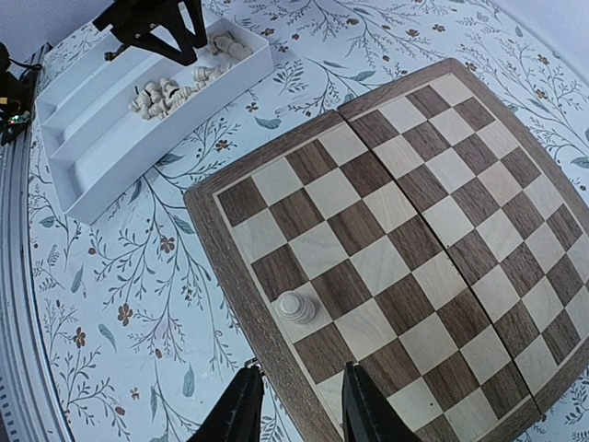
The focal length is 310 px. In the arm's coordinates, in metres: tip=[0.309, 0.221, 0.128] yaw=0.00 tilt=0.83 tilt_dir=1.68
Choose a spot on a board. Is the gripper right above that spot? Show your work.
Board: pixel (434, 241)
Where the gripper would land: (319, 360)
Offset right in the image: about 0.081 m
Offset up in the image: about 0.071 m
Image right, in the arm's axes = (cos(yaw), sin(yaw)) = (cos(0.00), sin(0.00)) = (1.000, 0.000)
Image up, in the arm's axes = (-sin(yaw), cos(yaw)) = (0.000, 1.000)
Move = offset right * image right + offset up * image up = 0.081 * (1.000, 0.000) + 0.071 * (0.000, 1.000) = (0.081, 0.071) m
New position = tip + move = (0.309, 0.221) + (0.081, 0.071) = (0.390, 0.292) m
Distance to move = sqrt(0.081^2 + 0.071^2) = 0.108 m
Lined up (within 0.02 m)? 0.108 >= 0.02, so no
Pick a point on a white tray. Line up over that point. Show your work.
White tray: pixel (101, 146)
Where the gripper would land: (319, 360)
Offset right in the image: about -0.240 m
Offset up in the image: about 0.212 m
Image right, in the arm's axes = (cos(yaw), sin(yaw)) = (cos(0.00), sin(0.00)) = (1.000, 0.000)
Image up, in the arm's axes = (-sin(yaw), cos(yaw)) = (0.000, 1.000)
Move = offset right * image right + offset up * image up = -0.240 * (1.000, 0.000) + 0.212 * (0.000, 1.000) = (-0.240, 0.212) m
New position = tip + move = (0.309, 0.221) + (-0.240, 0.212) = (0.069, 0.433) m
Distance to move = sqrt((-0.240)^2 + 0.212^2) = 0.320 m
Lined up to begin with (within 0.02 m)? 0.320 >= 0.02, so no
